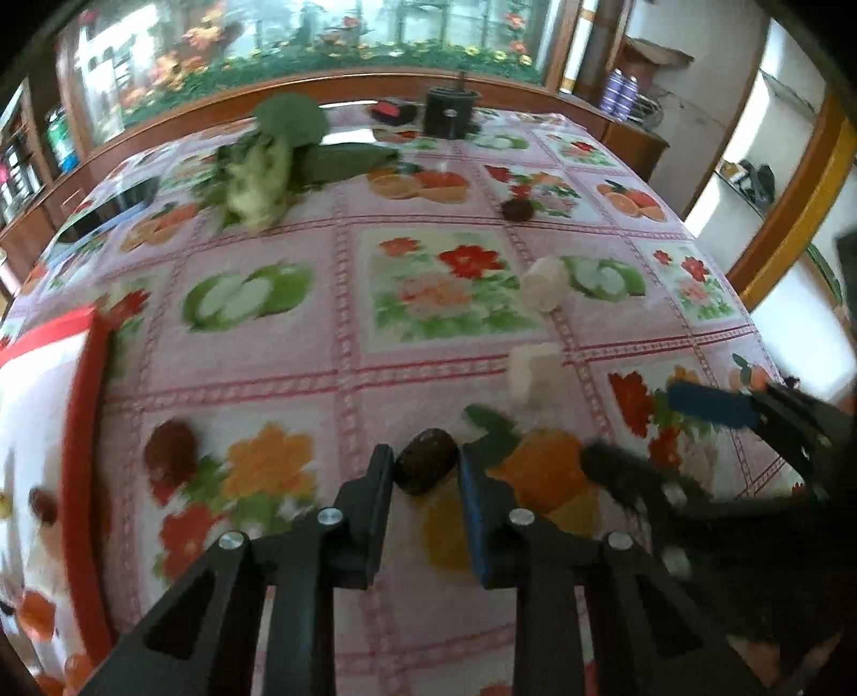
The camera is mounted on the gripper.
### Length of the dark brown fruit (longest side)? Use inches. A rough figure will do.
Somewhere around 1 in.

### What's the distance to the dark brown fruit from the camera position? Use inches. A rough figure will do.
Its depth is about 4 in.

